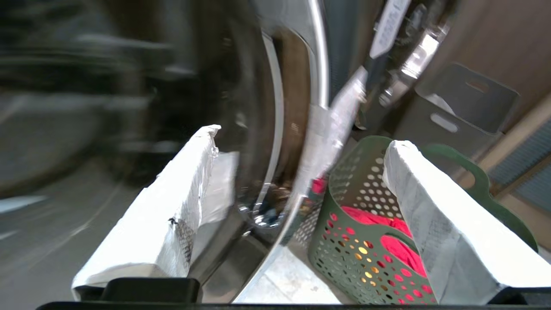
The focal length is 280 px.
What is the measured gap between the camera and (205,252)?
452 mm

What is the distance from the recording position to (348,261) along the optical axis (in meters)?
0.57

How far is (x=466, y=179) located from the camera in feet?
1.94

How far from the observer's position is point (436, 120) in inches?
32.67

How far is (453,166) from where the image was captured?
0.59 meters

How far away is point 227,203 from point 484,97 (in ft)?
3.25

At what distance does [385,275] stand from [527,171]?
67.1cm

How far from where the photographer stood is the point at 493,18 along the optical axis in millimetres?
939

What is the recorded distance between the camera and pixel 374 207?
773mm

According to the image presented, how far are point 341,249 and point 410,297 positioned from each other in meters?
0.14

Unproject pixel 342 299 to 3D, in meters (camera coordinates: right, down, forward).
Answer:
(0.166, 0.347, 0.685)

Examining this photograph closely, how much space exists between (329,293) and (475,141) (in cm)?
59.1

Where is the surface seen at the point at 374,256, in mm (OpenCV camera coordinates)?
(182, 180, 506)

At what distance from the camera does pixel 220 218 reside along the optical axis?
0.44 meters

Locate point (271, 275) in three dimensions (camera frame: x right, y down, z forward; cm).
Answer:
(-0.8, 30.4, 71.9)

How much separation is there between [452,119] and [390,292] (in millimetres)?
533

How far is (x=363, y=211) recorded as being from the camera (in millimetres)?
771

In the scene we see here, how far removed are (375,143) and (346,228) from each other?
0.841ft
